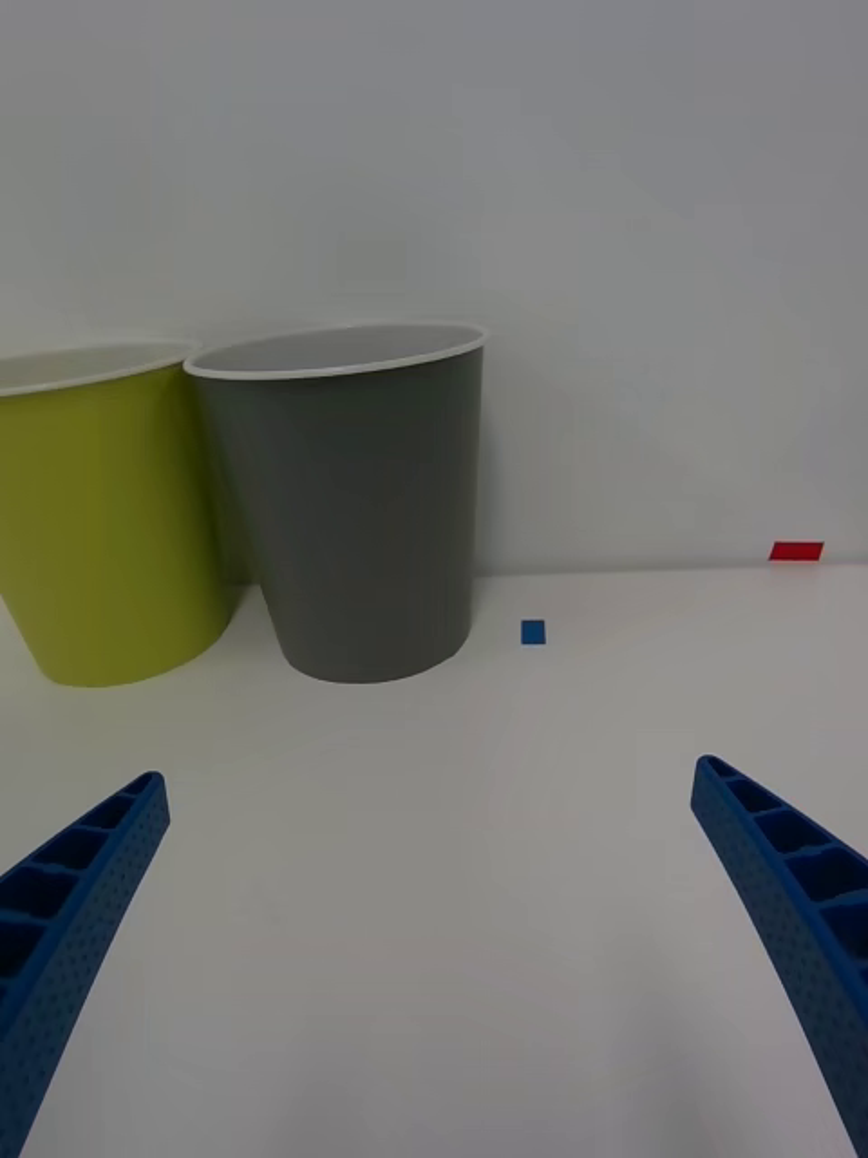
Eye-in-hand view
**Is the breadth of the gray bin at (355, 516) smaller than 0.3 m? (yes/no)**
Yes

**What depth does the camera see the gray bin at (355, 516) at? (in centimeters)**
45.5 cm

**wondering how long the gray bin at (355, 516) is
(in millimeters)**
284 mm

